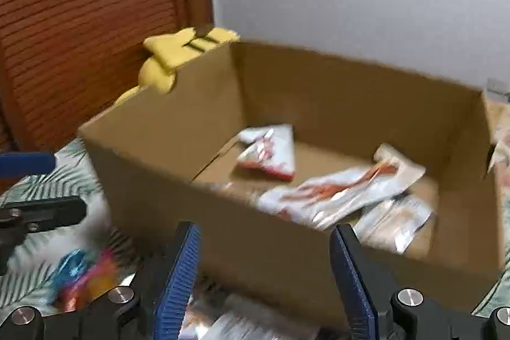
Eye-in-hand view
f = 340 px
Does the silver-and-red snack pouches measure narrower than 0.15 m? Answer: Yes
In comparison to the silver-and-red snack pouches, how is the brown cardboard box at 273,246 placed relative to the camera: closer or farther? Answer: Closer
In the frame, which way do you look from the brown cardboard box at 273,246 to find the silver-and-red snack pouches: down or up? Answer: Up
